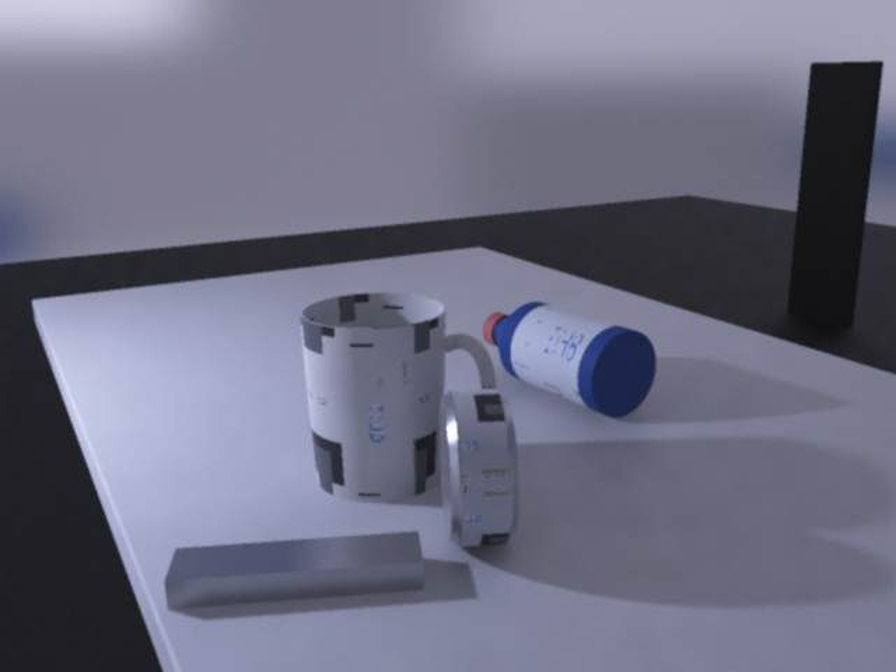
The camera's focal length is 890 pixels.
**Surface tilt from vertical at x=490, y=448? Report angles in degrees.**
37 deg

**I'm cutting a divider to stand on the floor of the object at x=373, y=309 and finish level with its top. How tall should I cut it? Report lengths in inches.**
4.2 inches

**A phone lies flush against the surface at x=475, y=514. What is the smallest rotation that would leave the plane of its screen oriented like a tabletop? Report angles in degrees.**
80 deg

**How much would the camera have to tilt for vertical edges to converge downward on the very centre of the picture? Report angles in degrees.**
74 deg

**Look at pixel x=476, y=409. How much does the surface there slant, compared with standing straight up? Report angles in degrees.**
70 deg

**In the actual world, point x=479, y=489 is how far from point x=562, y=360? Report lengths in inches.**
9.4 inches

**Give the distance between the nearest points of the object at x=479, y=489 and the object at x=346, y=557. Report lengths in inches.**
0.6 inches

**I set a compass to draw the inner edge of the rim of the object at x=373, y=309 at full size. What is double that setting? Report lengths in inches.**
3.4 inches

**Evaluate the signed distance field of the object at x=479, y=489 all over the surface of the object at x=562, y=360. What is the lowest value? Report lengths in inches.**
5.5 inches

